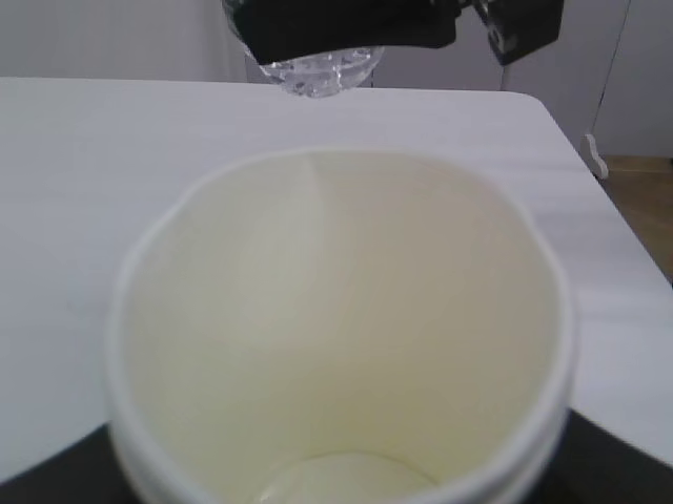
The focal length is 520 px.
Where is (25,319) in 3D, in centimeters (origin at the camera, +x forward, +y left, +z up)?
(23.3, 13.9, -3.8)

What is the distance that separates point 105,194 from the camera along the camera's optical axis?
1.087ft

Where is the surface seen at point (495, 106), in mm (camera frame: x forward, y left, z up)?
(469, -144, 116)

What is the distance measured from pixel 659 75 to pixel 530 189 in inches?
65.53

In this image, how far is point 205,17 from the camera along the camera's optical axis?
3.666 ft

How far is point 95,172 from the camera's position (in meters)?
0.355

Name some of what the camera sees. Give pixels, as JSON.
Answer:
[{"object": "paper cup", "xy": [337, 316]}]

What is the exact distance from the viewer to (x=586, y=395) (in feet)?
0.672

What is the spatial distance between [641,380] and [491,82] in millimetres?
1529

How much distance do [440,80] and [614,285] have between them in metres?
1.425

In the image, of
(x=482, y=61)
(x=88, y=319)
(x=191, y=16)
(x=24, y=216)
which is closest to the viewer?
(x=88, y=319)

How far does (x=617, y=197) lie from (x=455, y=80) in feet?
2.156

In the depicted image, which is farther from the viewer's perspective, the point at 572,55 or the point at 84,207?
the point at 572,55

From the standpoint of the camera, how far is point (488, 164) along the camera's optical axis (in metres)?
0.373

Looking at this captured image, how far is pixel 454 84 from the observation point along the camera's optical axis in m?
1.594

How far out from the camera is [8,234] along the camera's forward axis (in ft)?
0.955

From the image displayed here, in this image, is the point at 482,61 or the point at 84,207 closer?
the point at 84,207

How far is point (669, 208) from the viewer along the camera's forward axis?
5.353 ft
